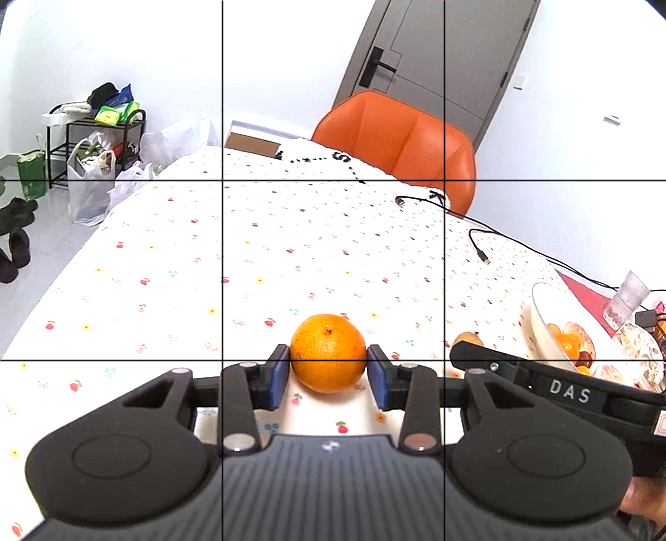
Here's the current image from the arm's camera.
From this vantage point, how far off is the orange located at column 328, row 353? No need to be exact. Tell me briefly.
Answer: It's roughly 14 centimeters from the lens.
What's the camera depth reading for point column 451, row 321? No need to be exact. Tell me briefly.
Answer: Its depth is about 26 centimeters.
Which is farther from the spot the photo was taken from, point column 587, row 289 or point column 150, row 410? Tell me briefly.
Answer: I think point column 587, row 289.
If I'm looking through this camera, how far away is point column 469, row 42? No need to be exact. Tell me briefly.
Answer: Depth: 118 centimeters.
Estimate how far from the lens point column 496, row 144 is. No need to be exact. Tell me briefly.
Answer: 141 centimeters.
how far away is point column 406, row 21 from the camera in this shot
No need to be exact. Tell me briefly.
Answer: 113 centimeters, roughly.
